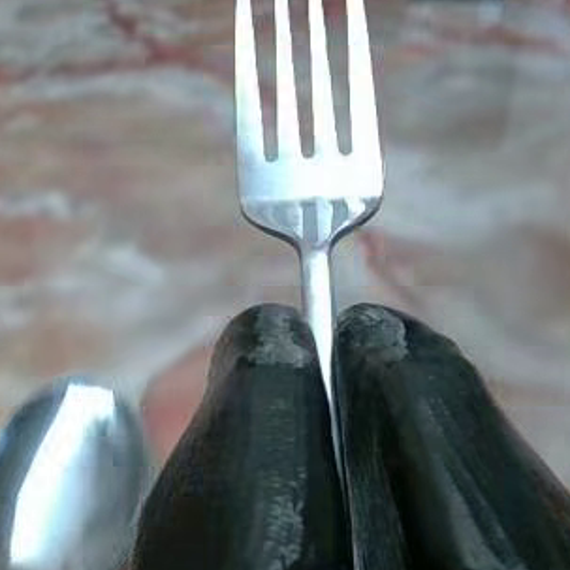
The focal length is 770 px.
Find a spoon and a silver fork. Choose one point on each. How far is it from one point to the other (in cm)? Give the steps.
Spoon: pixel (66, 469), depth ≈ 15.7 cm
Silver fork: pixel (301, 198), depth ≈ 11.9 cm
Difference in the image plane ≈ 6.3 cm
Depth difference = 15.7 - 11.9 = 3.8 cm
Total distance = √(difference in the image plane² + depth difference²) = √(6.3² + 3.8²) = 7.4 cm
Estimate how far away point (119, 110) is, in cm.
36.7
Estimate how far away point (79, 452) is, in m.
0.160
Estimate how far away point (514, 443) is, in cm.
6.7
